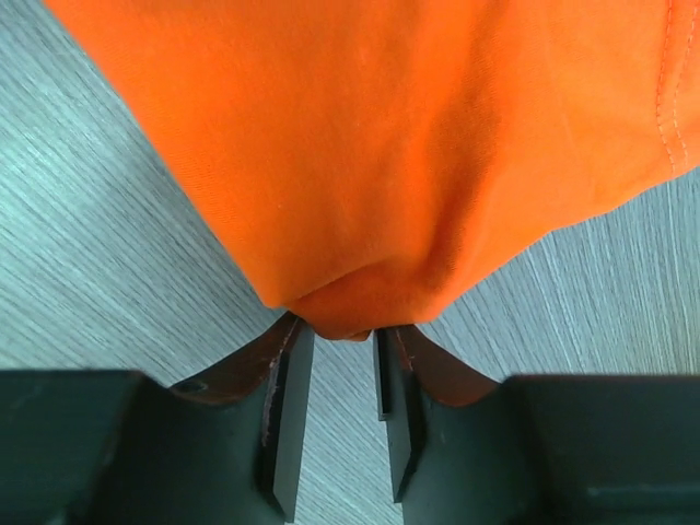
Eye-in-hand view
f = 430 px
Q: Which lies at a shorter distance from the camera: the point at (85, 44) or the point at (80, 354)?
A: The point at (85, 44)
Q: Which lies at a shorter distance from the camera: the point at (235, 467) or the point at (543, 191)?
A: The point at (235, 467)
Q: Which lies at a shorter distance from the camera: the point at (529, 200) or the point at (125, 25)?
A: The point at (125, 25)
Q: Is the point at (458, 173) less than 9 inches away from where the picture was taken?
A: Yes
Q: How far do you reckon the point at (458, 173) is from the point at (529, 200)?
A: Approximately 1.1 inches
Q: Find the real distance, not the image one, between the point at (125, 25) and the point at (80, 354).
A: Approximately 3.8 inches
